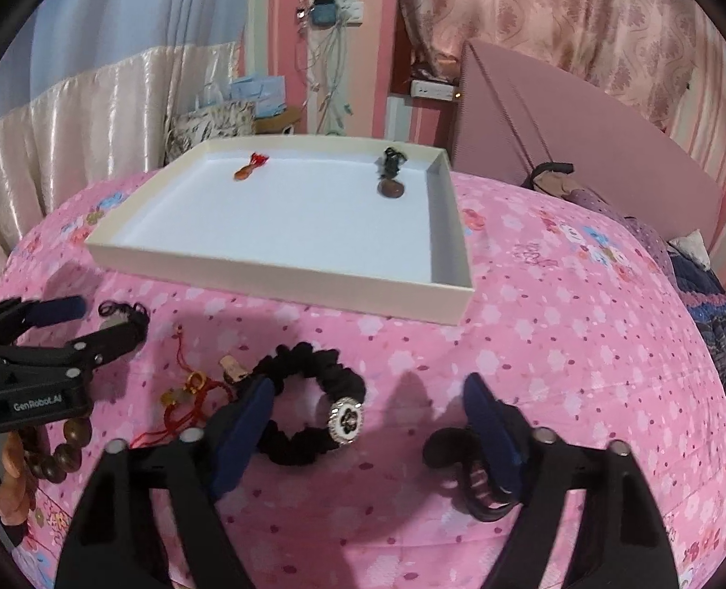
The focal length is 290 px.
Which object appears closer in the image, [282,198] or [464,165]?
[282,198]

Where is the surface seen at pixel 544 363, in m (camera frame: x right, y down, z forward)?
(0.115, 0.044, 0.157)

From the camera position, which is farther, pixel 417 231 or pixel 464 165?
pixel 464 165

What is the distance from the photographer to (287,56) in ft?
2.481

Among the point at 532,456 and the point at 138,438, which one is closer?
the point at 532,456

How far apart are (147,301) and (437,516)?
23.4 cm

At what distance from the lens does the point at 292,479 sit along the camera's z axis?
0.371 ft

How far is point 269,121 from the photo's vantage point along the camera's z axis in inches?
28.02

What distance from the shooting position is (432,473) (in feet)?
0.389

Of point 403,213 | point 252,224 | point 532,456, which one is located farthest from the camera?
point 403,213

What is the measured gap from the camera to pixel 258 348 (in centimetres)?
16.3

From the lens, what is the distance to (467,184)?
31.7cm

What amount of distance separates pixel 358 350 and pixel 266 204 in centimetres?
18.3

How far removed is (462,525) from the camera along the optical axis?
9.8 cm

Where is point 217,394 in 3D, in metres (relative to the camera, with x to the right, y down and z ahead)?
(-0.079, 0.055, 0.139)

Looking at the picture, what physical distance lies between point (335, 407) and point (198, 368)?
0.088 metres

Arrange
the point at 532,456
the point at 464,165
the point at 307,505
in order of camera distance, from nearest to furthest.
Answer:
the point at 532,456 → the point at 307,505 → the point at 464,165

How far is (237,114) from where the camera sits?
1.936 feet

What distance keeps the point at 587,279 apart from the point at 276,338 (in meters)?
0.260

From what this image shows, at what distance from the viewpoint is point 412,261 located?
22.2 cm

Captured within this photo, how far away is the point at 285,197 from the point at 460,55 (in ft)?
3.169

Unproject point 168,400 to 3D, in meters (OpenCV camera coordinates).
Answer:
(-0.109, 0.059, 0.130)

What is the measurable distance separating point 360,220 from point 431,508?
0.733ft
